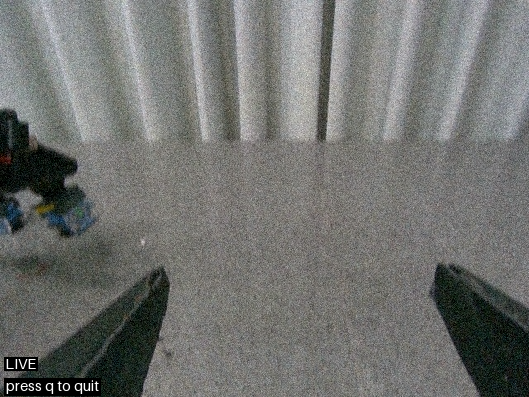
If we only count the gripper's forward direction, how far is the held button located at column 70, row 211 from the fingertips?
17.9 centimeters.

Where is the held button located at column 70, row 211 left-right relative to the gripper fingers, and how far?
18.7 centimeters to the left.

